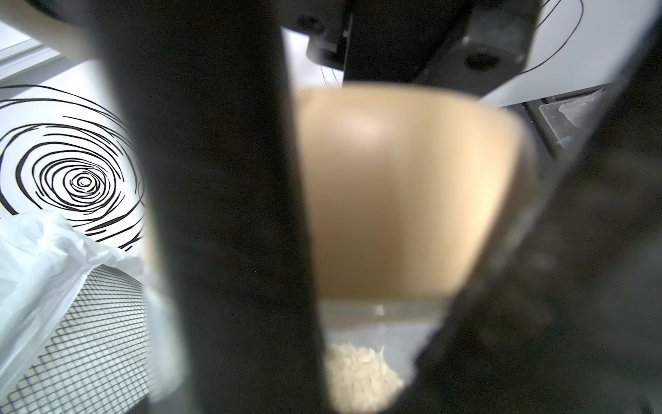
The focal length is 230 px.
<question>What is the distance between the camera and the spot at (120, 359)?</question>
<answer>Somewhere near 14 cm.</answer>
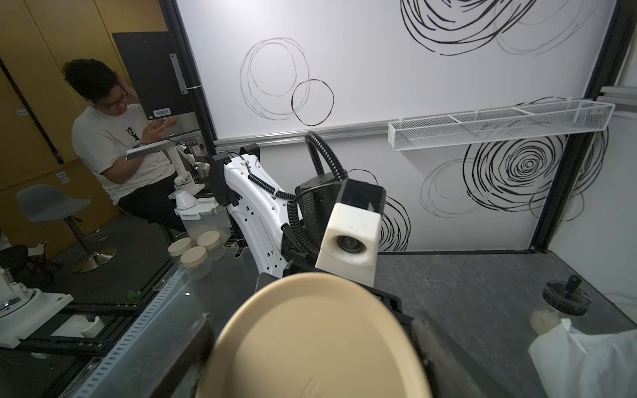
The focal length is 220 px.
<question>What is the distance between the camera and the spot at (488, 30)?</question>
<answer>Somewhere near 52 cm.</answer>
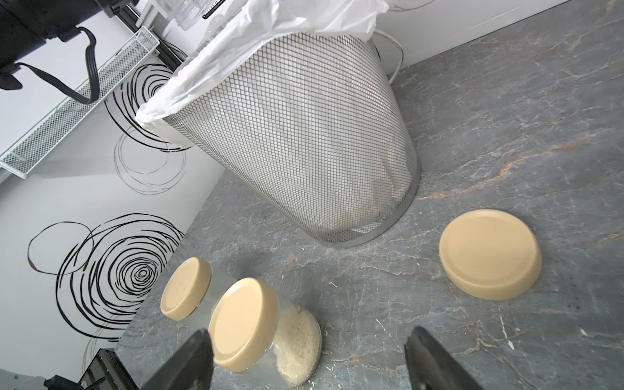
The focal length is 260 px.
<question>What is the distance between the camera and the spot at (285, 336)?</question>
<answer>Somewhere near 29 cm.</answer>
